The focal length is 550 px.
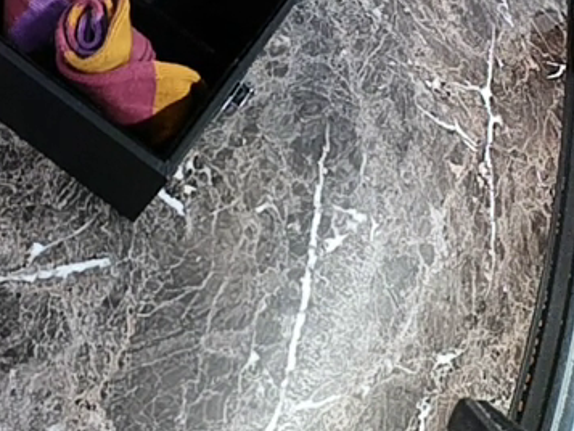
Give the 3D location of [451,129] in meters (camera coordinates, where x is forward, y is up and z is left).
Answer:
(0.457, 0.071, -0.142)

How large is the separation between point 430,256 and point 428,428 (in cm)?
12.6

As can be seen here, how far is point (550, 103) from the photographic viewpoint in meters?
0.55

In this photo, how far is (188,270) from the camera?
318 mm

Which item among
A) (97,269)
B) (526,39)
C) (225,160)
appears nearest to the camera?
(97,269)

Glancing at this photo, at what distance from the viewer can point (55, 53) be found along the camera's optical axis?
0.24m

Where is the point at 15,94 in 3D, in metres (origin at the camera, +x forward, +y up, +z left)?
(0.250, 0.060, 0.137)

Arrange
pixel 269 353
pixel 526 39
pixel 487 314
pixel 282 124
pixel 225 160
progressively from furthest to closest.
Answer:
pixel 526 39 > pixel 487 314 > pixel 282 124 > pixel 225 160 > pixel 269 353

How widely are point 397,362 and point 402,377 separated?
0.036 feet

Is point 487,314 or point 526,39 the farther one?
point 526,39

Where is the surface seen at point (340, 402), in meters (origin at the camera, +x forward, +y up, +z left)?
(0.338, -0.119, -0.035)

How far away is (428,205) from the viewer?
41.9 centimetres

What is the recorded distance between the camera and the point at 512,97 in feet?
1.70

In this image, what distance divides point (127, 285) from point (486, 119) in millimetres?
354

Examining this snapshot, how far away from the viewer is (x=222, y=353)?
31.4cm

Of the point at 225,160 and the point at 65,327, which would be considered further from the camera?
the point at 225,160

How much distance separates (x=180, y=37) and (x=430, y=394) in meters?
0.29

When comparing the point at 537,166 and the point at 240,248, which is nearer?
the point at 240,248

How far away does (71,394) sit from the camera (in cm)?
26.7

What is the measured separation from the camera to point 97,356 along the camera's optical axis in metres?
0.28

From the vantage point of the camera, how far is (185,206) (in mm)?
328

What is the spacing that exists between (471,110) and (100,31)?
353 mm

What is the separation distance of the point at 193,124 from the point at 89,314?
119 millimetres
